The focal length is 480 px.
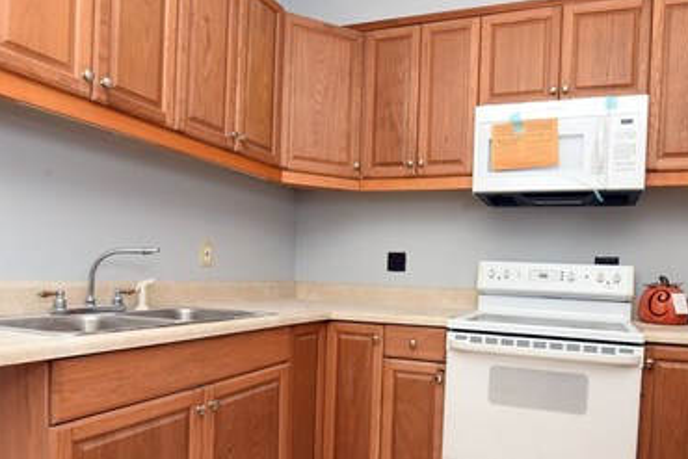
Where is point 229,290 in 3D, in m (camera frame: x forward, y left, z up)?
(2.44, 0.52, -0.31)

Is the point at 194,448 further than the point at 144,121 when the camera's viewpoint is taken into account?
No

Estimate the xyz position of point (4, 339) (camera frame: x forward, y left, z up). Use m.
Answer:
(1.16, 0.69, -0.24)

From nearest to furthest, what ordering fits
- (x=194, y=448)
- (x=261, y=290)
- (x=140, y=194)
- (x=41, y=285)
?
1. (x=194, y=448)
2. (x=41, y=285)
3. (x=140, y=194)
4. (x=261, y=290)

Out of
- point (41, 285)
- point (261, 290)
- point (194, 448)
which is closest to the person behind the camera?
point (194, 448)

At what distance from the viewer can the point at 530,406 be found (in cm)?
163

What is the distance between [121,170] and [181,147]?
278 millimetres

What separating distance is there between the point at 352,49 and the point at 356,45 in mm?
27

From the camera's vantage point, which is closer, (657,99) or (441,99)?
(657,99)

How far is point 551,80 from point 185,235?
5.61 feet

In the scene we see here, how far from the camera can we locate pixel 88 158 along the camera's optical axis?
1.92m

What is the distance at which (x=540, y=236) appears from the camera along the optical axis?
2.24m

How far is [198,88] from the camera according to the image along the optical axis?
6.44 ft

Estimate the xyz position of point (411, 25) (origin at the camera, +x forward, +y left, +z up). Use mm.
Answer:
(2407, -349, 952)

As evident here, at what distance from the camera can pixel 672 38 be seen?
71.6 inches

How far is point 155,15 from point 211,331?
40.9 inches

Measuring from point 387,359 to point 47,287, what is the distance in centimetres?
118

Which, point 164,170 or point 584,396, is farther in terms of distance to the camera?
point 164,170

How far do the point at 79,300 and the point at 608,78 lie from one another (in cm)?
217

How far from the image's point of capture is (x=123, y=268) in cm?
201

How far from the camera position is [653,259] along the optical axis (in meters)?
1.99

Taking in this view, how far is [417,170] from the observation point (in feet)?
7.63

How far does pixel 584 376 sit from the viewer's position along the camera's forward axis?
5.05 feet
